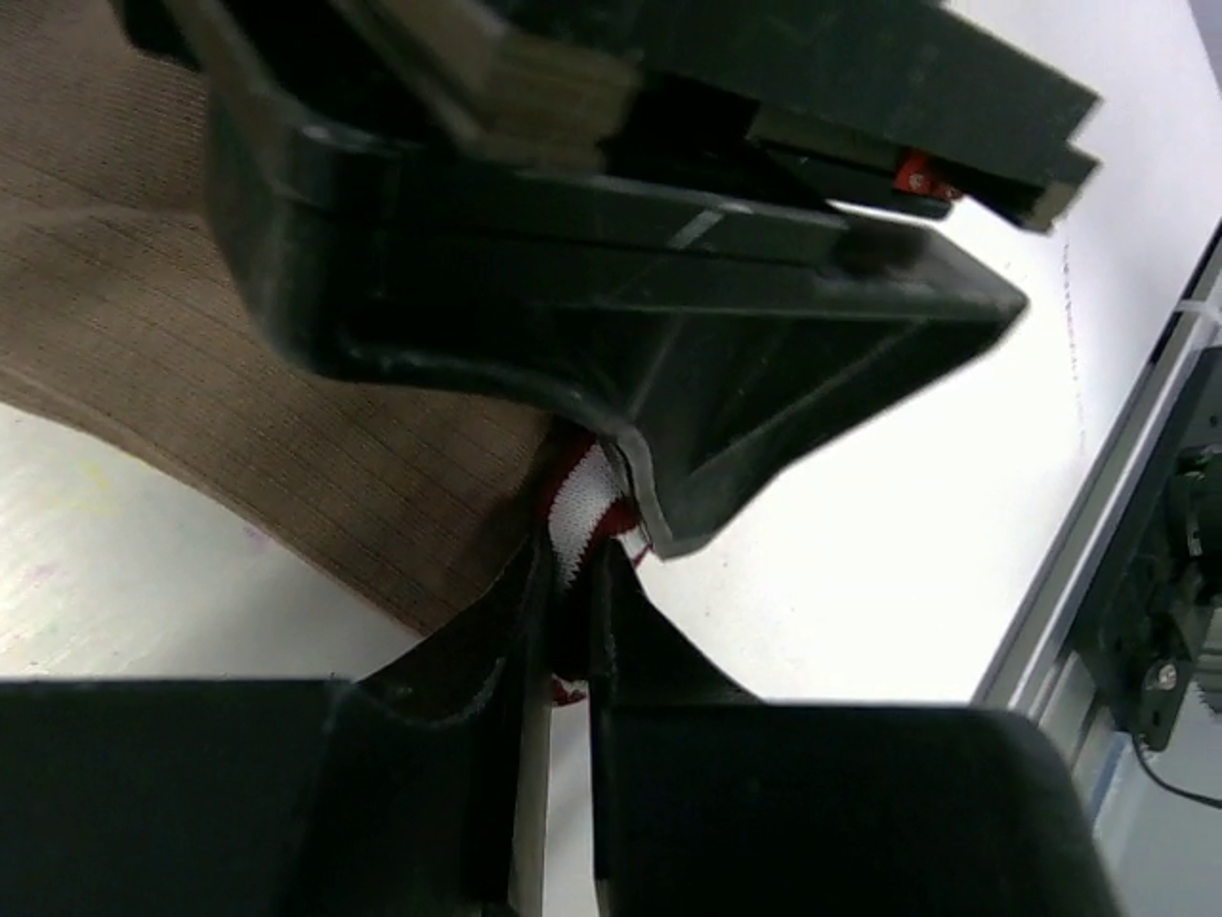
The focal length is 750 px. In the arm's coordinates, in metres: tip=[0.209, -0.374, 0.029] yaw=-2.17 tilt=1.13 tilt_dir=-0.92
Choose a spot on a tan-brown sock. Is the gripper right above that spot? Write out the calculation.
Tan-brown sock: pixel (172, 325)
Going straight down, the gripper lands at: (578, 552)
Offset right in the image: about -0.073 m
Offset up in the image: about 0.037 m
Image right, in the arm's axes = (cos(yaw), sin(yaw)) = (cos(-2.17), sin(-2.17)) = (-0.564, -0.826)
Image up, in the arm's axes = (-sin(yaw), cos(yaw)) = (0.826, -0.564)
Move = offset right * image right + offset up * image up = -0.073 * (-0.564, -0.826) + 0.037 * (0.826, -0.564) = (0.072, 0.039) m
Target = tip + move = (0.209, -0.374) + (0.072, 0.039) = (0.281, -0.335) m
Length of the move = sqrt(0.072^2 + 0.039^2) = 0.082 m
Lined up (within 0.02 m)? 0.082 >= 0.02, so no
